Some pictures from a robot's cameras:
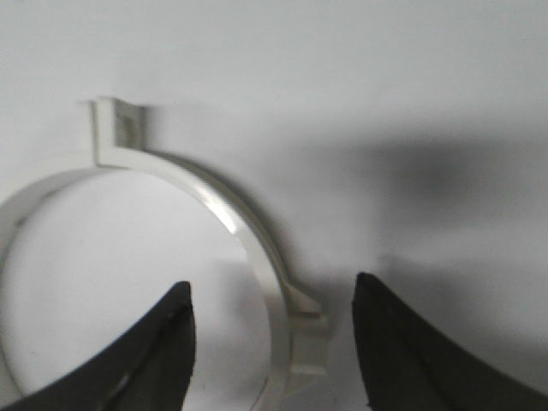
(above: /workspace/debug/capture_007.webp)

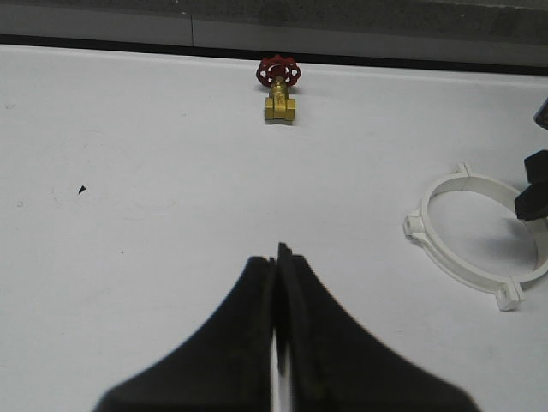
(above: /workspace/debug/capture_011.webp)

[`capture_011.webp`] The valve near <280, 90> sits 47.9 cm from the camera.
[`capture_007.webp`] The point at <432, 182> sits 13.7 cm from the camera.
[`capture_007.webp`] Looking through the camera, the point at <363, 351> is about 10.7 cm away.
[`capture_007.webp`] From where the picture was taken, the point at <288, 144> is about 14.4 cm away.
